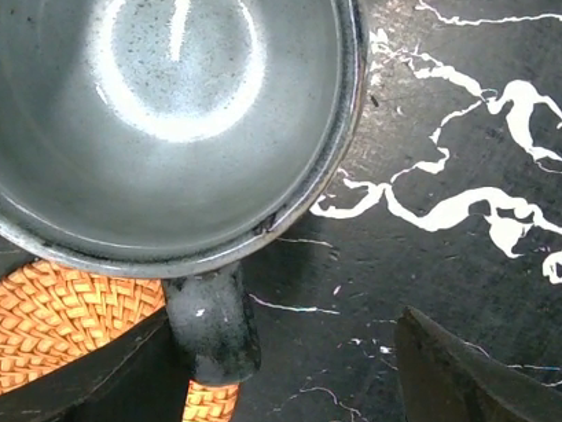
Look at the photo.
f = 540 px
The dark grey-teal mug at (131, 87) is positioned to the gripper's left.
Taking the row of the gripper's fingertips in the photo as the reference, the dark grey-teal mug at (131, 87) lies above it.
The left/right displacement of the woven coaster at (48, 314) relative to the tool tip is 3.6 in left.
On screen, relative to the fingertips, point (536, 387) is lower.
